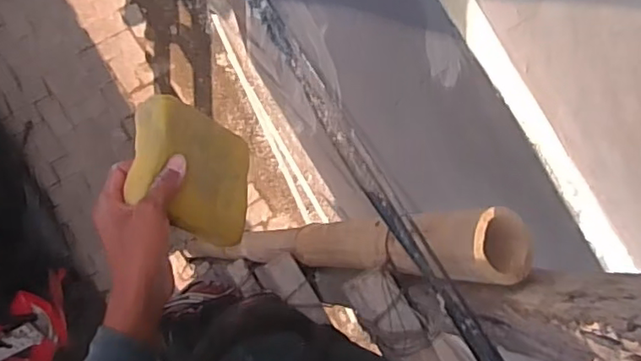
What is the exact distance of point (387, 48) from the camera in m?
1.104

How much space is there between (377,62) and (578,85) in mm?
576

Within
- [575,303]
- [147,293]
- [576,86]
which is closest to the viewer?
[575,303]

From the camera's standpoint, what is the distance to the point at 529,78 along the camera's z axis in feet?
2.450

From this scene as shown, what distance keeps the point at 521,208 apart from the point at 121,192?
0.629 meters

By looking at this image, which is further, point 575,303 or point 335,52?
point 335,52

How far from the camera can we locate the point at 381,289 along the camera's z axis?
20.58 inches

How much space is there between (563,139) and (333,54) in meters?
0.800

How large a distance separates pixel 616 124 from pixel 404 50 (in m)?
0.447

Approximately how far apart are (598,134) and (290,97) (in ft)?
5.777

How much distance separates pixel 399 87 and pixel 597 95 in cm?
53.2

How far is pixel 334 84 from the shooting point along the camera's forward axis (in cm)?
160.0

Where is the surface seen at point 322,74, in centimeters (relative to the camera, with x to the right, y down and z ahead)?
(0.4, -29.9, 167.0)

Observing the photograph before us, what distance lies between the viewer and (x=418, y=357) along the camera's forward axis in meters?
0.524

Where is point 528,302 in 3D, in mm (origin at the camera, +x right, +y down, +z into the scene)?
(136, 80, 392)

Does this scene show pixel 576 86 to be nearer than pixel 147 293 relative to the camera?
No

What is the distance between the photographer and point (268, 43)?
2293mm

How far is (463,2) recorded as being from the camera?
77.1cm

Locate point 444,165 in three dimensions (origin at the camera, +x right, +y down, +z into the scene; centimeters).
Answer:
(23.3, -2.9, 111.9)

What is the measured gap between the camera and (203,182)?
58.4cm

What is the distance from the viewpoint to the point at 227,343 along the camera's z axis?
2.108ft

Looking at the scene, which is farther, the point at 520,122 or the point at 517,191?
the point at 517,191

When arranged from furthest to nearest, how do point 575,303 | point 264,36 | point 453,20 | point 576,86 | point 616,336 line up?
1. point 264,36
2. point 453,20
3. point 576,86
4. point 575,303
5. point 616,336
